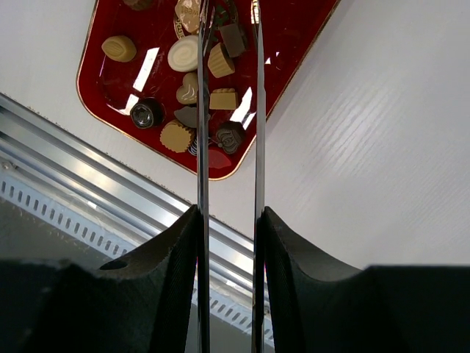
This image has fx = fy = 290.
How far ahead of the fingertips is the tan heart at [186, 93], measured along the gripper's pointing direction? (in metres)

0.136

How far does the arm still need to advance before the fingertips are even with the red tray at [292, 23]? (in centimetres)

15.6

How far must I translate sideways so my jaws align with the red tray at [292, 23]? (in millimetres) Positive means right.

47

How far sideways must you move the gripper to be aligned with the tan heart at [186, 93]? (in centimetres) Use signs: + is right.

-4.1

